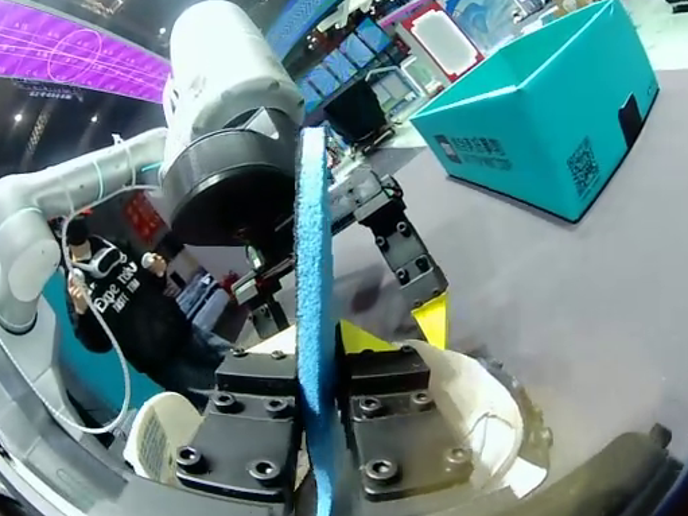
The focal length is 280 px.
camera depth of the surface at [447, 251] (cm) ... 36
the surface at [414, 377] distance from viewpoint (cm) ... 8
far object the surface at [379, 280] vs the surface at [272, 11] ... surface at [272, 11]
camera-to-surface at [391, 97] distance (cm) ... 654
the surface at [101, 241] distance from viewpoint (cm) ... 96
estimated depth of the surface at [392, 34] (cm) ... 572
